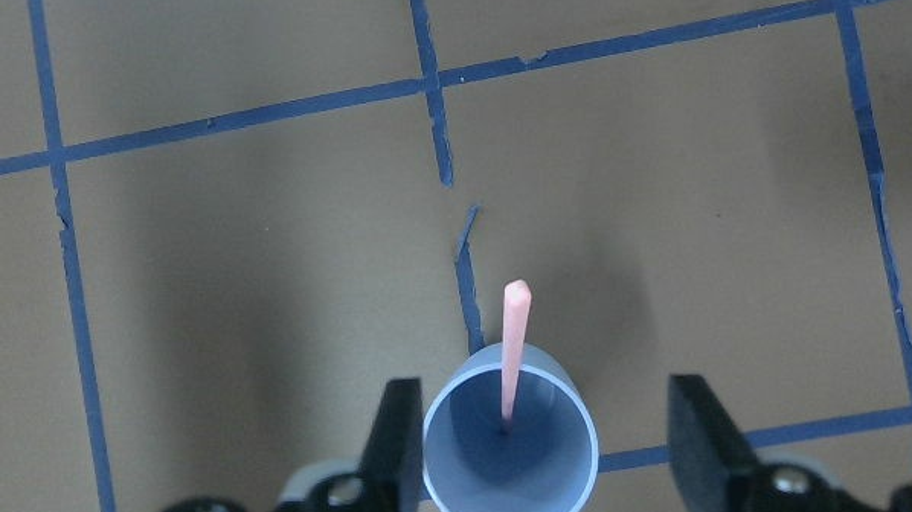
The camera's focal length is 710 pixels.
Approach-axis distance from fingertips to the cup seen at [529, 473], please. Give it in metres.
0.195 m along the approach axis.

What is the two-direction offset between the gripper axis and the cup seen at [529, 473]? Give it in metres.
Move 0.008 m to the right and 0.129 m down.

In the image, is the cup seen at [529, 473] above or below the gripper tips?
In the image, the cup seen at [529, 473] is below the gripper tips.

